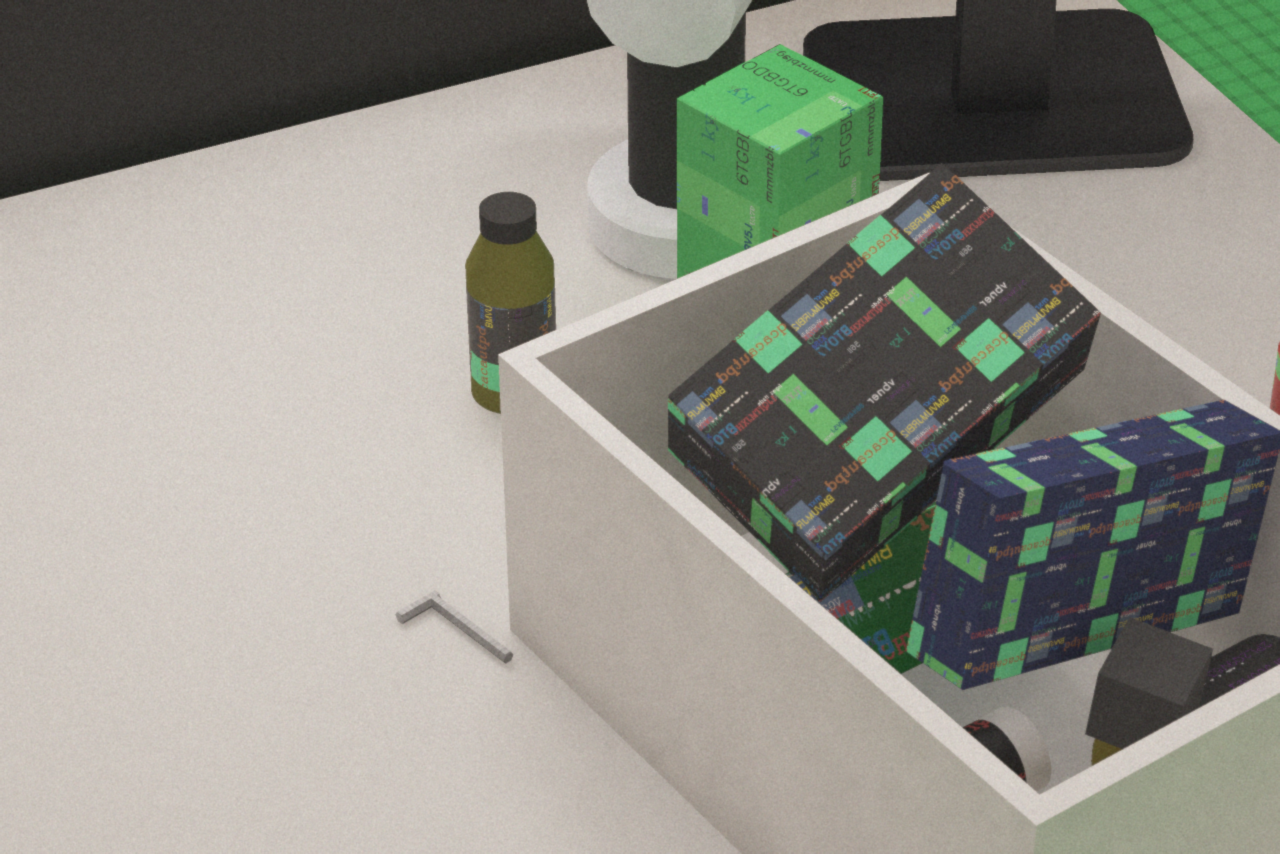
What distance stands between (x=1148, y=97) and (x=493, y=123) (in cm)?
39.6

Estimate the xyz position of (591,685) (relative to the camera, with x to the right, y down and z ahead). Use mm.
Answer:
(-23, 124, 1592)

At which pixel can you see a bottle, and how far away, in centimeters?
(506, 289), 173.3 centimeters

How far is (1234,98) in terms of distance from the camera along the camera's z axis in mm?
3202

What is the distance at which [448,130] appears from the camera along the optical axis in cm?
200.5

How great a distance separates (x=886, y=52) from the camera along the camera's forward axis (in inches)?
80.83

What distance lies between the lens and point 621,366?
5.179 feet

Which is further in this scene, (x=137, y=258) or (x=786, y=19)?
(x=786, y=19)

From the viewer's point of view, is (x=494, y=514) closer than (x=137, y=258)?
Yes

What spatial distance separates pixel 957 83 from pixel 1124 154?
0.360 ft

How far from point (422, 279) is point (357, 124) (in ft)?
0.56

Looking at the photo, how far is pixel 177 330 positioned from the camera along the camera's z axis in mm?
1847

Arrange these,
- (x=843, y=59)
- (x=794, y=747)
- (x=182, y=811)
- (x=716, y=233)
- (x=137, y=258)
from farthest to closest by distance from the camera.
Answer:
(x=843, y=59) → (x=137, y=258) → (x=716, y=233) → (x=182, y=811) → (x=794, y=747)

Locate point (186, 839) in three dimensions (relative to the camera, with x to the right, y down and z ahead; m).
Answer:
(-0.209, 0.190, 1.534)

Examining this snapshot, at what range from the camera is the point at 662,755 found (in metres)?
1.55

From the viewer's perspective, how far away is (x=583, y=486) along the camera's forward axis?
151.9cm

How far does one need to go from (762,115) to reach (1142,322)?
0.23m

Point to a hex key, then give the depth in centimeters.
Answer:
[456, 620], 164.5 centimeters

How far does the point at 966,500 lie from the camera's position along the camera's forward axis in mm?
1395
